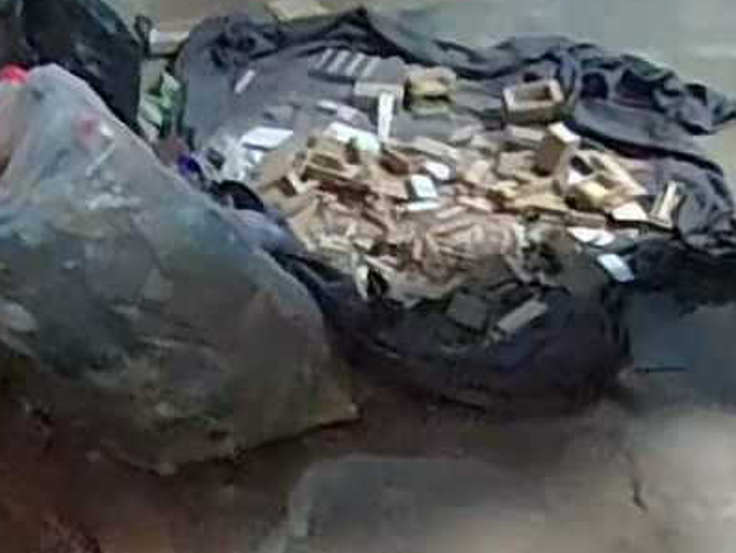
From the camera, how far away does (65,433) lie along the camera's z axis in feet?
5.15

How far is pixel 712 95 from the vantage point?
7.909ft

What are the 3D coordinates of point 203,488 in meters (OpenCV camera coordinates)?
(-0.226, 0.291, 1.617)

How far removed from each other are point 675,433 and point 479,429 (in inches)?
11.44

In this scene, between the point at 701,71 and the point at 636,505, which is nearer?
the point at 636,505

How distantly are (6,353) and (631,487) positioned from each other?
2.852 feet

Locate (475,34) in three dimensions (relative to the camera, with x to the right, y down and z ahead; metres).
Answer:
(0.248, -0.558, 2.670)

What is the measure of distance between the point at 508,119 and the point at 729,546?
3.466ft

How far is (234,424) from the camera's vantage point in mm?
1626

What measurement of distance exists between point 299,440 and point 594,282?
0.60 m

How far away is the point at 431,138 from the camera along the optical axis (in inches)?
91.90

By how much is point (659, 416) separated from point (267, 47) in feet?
4.39

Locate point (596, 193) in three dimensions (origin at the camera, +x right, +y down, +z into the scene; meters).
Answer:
(0.423, -0.153, 2.145)

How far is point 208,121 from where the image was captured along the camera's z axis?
2541mm

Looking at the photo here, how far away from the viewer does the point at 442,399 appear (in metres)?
1.74

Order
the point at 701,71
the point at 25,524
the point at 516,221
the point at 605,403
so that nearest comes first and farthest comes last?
the point at 25,524, the point at 605,403, the point at 516,221, the point at 701,71

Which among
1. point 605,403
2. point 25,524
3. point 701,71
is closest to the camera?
point 25,524

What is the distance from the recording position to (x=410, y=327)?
1822mm

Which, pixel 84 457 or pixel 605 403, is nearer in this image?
pixel 84 457

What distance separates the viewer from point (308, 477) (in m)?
1.64

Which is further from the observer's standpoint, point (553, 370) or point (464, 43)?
point (464, 43)

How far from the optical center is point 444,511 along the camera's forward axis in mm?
1613

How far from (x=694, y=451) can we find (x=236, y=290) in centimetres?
70.1
